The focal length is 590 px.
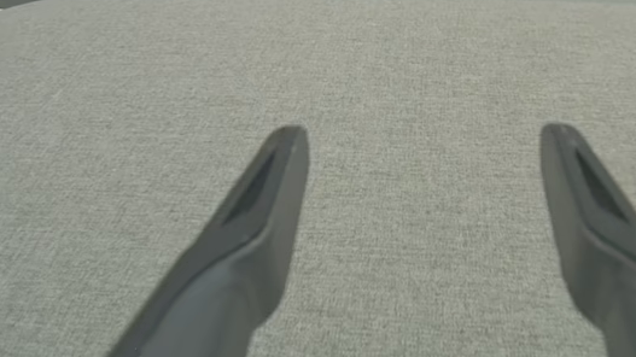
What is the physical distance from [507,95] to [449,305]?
129 mm

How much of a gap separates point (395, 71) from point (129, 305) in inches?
6.77

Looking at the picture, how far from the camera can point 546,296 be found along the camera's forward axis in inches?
8.02

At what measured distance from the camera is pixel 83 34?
0.386 metres

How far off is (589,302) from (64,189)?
242 mm

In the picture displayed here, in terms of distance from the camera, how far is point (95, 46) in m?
0.369

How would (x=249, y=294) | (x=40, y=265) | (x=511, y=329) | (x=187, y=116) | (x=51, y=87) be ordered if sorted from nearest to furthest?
(x=249, y=294), (x=511, y=329), (x=40, y=265), (x=187, y=116), (x=51, y=87)

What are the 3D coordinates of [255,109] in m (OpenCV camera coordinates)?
(-0.031, -0.035, 0.298)

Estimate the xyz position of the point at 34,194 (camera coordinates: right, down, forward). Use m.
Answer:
(-0.121, 0.006, 0.273)

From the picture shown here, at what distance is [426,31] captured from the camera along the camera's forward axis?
349mm

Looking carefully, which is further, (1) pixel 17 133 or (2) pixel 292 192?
(1) pixel 17 133

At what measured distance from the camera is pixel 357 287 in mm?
217

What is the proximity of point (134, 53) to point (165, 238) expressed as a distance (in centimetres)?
15.8

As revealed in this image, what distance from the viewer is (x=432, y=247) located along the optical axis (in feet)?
0.737

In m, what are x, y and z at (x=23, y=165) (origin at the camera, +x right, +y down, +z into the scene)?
(-0.133, -0.007, 0.288)

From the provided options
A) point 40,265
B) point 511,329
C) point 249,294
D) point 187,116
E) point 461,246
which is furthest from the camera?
point 187,116

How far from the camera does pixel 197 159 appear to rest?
0.903ft

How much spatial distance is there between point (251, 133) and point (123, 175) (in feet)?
0.191

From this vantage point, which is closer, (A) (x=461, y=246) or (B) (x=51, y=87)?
(A) (x=461, y=246)

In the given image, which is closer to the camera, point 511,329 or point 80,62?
point 511,329

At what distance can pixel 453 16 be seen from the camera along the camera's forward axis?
0.367 metres

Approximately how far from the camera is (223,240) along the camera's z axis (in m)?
0.082

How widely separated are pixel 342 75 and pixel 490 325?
0.533 feet
